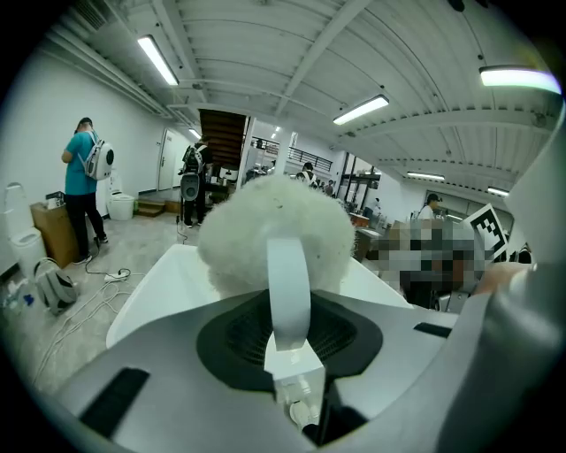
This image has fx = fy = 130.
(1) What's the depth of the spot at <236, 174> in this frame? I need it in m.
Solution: 3.675 meters.
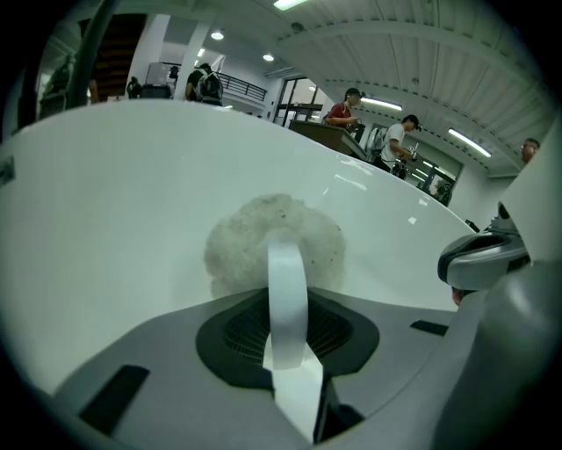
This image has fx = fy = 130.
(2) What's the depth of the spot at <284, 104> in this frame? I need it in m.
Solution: 6.206 meters.
